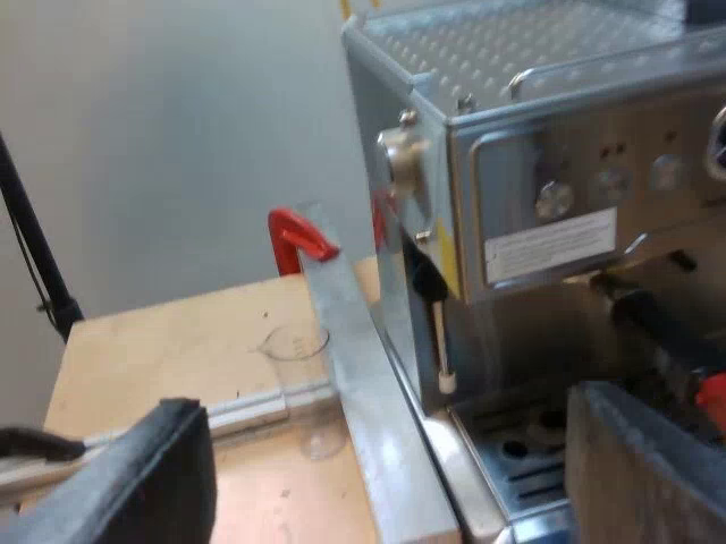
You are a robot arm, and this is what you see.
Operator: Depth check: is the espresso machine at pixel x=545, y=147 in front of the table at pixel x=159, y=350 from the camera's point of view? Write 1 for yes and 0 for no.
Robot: 1
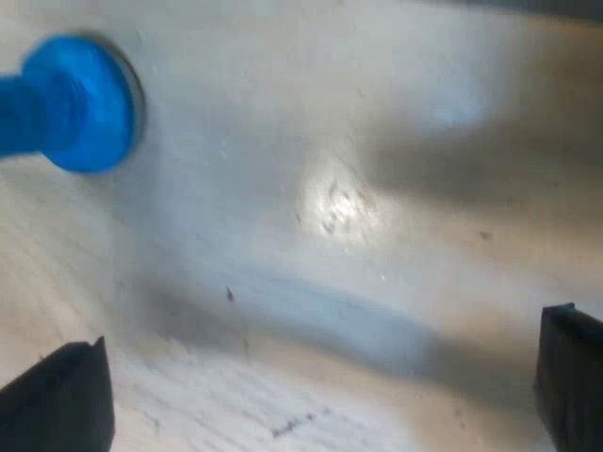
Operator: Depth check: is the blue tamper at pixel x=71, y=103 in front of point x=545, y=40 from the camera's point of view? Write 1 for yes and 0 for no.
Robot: 0
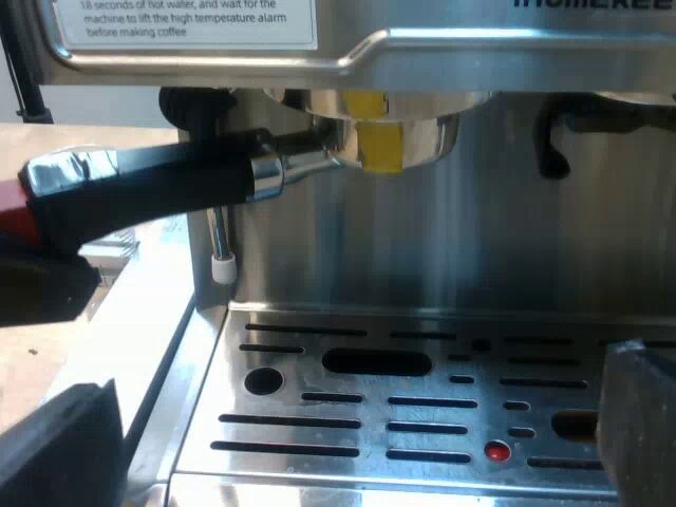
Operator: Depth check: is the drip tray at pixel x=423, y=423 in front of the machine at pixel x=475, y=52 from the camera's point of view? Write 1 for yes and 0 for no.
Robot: 0
